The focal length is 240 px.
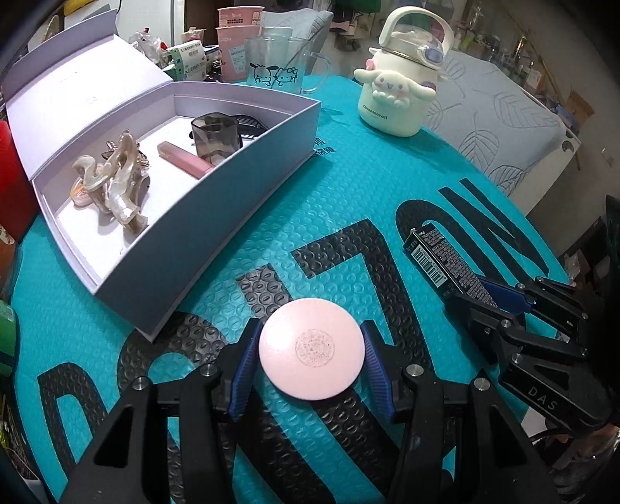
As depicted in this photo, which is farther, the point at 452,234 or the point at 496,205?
the point at 496,205

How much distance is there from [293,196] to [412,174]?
0.14 meters

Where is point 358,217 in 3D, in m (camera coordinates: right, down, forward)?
(0.039, -0.036, 0.184)

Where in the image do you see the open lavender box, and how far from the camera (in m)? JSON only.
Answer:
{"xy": [217, 186], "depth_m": 0.118}

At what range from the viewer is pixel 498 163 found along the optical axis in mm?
315

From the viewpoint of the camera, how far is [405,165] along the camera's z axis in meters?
0.24

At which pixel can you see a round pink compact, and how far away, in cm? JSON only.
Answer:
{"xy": [312, 349], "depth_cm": 10.2}

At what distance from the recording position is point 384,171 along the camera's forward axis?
0.23 m

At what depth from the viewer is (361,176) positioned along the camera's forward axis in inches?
8.44

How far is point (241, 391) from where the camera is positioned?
76 mm

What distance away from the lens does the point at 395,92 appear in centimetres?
21.0

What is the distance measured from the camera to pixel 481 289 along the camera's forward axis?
5.41 inches

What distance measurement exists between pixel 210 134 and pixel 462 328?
242mm

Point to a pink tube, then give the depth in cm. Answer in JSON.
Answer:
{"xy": [186, 159], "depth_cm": 18.0}

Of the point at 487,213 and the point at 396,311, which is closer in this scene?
the point at 396,311

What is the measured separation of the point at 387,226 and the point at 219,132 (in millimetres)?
154

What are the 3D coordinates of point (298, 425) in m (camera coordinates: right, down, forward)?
(-0.006, 0.085, 0.103)

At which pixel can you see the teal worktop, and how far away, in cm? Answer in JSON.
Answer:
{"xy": [349, 202], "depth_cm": 19.2}

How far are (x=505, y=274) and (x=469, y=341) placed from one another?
99 millimetres

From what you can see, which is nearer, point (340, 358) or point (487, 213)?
point (340, 358)

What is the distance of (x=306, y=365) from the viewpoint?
0.324 ft
